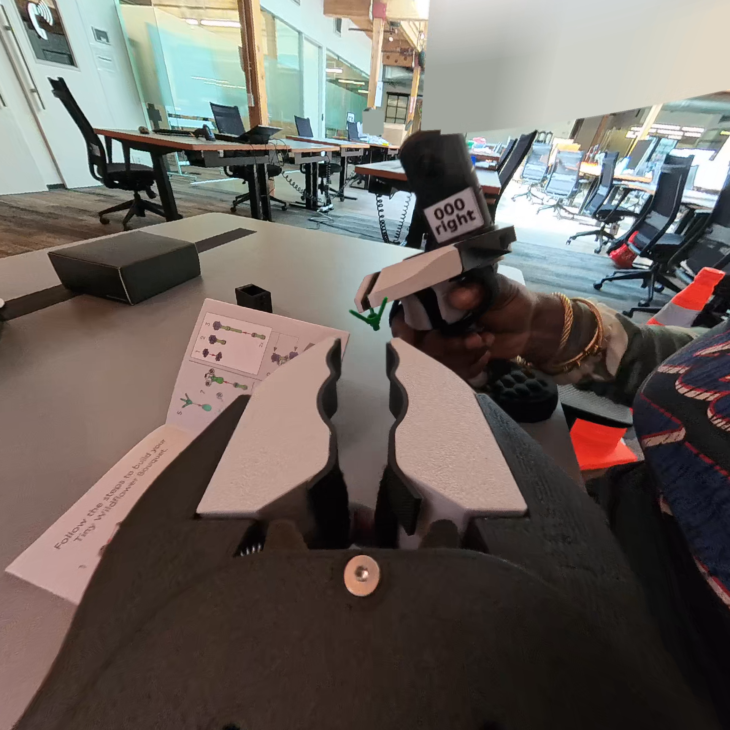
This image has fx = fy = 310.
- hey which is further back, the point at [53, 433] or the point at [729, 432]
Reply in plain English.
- It's the point at [53, 433].
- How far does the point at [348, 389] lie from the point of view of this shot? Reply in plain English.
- Its depth is about 11.3 inches.
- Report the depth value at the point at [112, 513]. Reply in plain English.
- 7.0 inches from the camera.
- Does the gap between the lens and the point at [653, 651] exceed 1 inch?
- Yes.
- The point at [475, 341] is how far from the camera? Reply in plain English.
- About 7.9 inches from the camera.
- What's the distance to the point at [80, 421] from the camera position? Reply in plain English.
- Close to 9.0 inches.
